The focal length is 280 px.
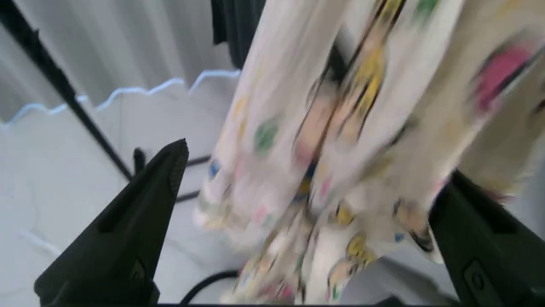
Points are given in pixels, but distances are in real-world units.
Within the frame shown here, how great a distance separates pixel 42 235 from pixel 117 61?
73.1 centimetres

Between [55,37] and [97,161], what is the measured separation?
480 millimetres

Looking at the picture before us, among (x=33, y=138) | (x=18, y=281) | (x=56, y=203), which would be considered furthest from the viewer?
(x=33, y=138)

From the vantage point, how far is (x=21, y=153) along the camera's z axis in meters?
1.071

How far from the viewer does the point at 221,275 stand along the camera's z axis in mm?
805

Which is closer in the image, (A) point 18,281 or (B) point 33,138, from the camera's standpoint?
(A) point 18,281

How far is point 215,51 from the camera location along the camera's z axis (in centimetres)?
128.0

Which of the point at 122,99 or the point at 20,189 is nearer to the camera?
the point at 20,189

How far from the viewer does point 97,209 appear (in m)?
0.934

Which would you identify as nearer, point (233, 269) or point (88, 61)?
point (233, 269)

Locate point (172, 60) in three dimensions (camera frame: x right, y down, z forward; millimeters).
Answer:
(-445, -429, 1239)

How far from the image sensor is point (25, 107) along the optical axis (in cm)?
118.5

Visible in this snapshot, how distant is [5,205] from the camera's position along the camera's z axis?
931 millimetres

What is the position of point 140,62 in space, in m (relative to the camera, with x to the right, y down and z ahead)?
(-0.570, -0.405, 1.198)

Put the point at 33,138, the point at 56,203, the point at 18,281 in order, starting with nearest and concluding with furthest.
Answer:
the point at 18,281, the point at 56,203, the point at 33,138

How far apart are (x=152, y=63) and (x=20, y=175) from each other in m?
0.664

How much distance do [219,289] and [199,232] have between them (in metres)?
0.189

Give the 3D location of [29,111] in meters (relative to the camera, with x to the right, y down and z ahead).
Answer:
(-1.060, -0.192, 1.191)

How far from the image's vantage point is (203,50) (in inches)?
49.68

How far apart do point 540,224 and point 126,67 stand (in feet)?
5.496

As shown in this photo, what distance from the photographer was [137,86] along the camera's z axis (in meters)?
1.282

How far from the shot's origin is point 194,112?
1.217m

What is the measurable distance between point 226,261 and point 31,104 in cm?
112.2
